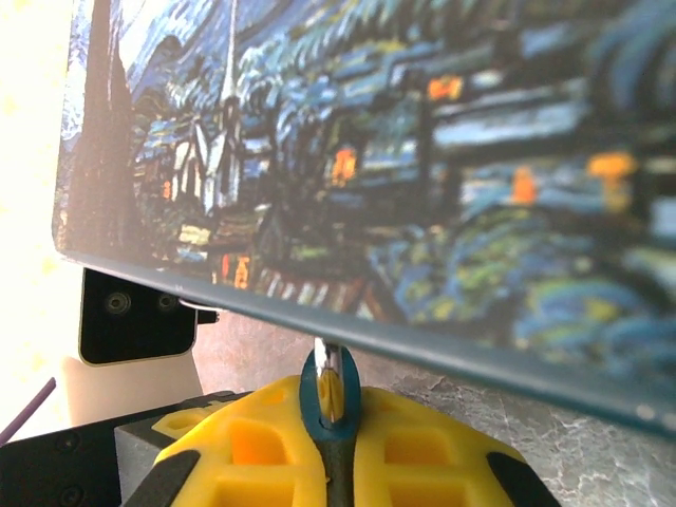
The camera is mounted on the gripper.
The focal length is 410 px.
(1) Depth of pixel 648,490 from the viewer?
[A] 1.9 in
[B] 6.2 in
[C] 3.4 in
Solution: [C] 3.4 in
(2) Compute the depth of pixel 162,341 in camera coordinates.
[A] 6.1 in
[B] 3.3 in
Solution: [A] 6.1 in
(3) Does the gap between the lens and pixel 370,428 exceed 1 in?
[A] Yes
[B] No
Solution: [A] Yes
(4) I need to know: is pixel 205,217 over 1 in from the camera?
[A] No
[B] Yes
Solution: [B] Yes
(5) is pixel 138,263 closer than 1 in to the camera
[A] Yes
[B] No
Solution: [B] No
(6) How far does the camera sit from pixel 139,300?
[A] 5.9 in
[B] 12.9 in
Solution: [A] 5.9 in
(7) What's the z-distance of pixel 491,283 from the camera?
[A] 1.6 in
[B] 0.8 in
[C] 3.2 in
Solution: [A] 1.6 in
